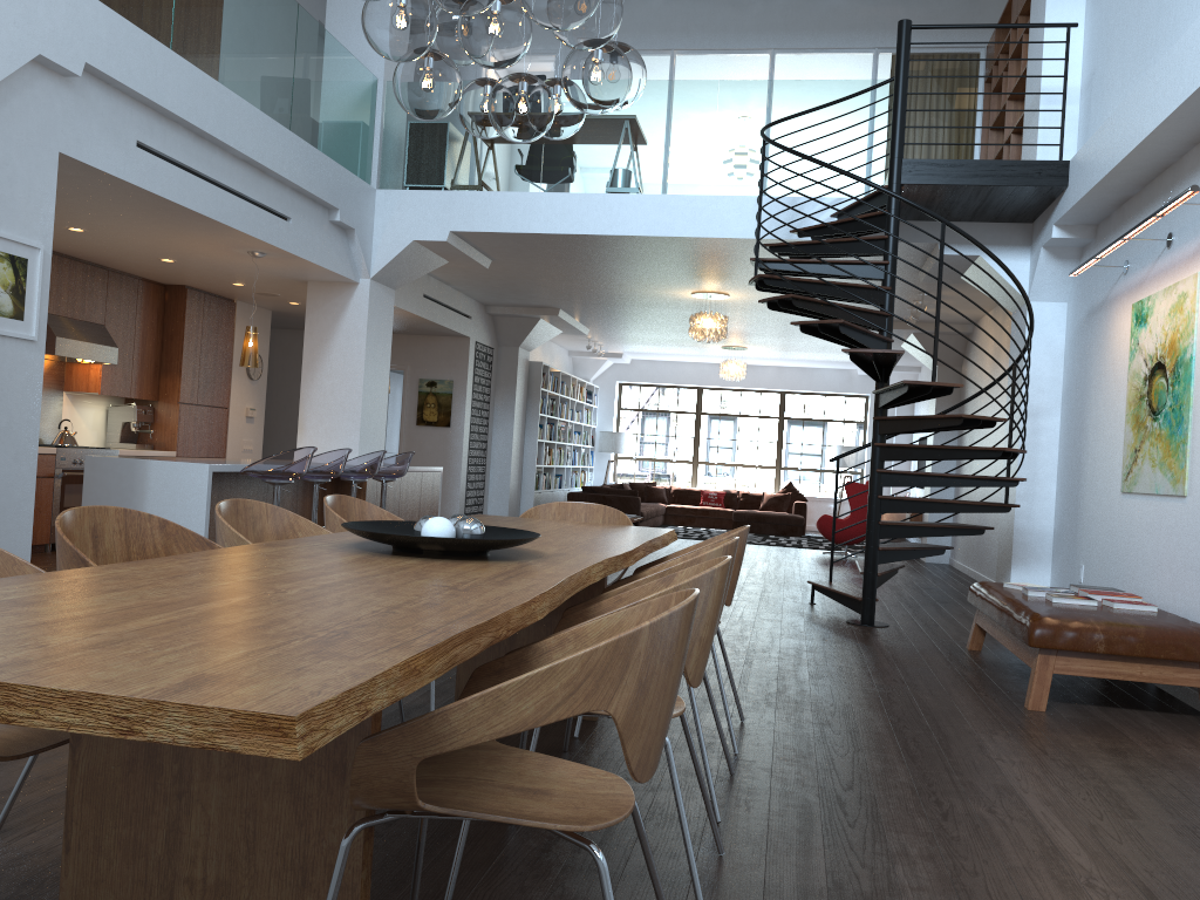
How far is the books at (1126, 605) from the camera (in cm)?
550.1
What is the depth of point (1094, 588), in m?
6.12
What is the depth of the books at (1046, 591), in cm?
584.8
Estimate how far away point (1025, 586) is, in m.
6.16
